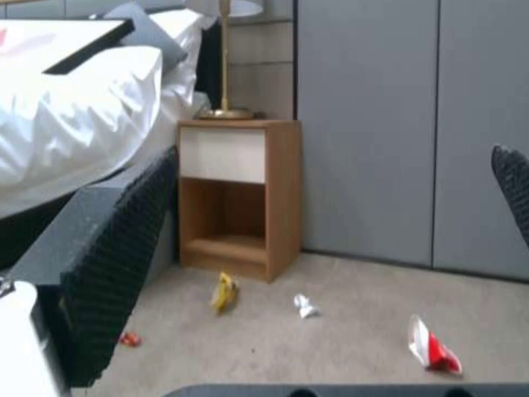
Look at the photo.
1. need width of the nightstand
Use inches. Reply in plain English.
19.8 in
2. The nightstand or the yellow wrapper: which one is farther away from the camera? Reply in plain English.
It would be the nightstand.
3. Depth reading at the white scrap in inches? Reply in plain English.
The camera is 44.5 in from the white scrap.
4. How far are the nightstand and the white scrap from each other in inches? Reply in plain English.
Straight line: 24.6 in.
